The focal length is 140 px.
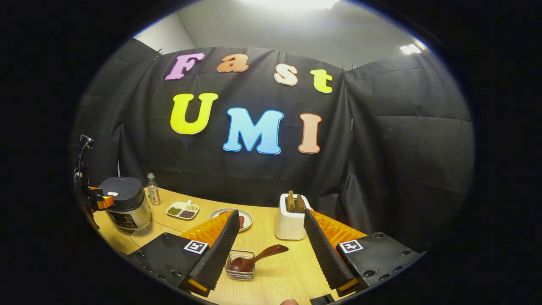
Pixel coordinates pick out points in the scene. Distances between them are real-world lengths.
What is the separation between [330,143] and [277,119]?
1.361 feet

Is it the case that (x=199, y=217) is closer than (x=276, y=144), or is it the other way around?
(x=199, y=217)

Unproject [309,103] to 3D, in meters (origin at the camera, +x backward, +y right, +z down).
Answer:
(-0.882, 0.272, -0.412)

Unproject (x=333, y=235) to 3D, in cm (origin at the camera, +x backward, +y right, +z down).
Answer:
(-7.7, 4.7, 6.9)

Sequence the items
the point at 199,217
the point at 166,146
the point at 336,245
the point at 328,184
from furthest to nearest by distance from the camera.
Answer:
1. the point at 328,184
2. the point at 166,146
3. the point at 199,217
4. the point at 336,245

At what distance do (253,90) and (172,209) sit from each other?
3.092 ft

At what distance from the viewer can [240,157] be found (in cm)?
80.4

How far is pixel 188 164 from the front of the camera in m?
0.740

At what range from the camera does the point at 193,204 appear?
0.613m

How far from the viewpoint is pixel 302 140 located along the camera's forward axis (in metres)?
0.869

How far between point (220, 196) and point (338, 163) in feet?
2.775

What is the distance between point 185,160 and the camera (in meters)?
0.733

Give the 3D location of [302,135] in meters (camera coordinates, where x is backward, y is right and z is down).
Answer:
(-0.873, 0.207, -0.143)

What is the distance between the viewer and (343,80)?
3.102 feet

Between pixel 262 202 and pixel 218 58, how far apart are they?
4.118 feet

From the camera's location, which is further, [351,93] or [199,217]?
[351,93]

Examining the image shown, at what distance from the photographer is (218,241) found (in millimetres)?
70

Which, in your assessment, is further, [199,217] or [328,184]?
[328,184]

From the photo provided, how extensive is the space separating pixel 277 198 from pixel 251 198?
0.169m

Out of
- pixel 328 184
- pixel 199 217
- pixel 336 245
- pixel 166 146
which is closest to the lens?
pixel 336 245

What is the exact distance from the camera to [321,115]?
0.900 m

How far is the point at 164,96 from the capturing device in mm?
657

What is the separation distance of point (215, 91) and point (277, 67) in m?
0.513
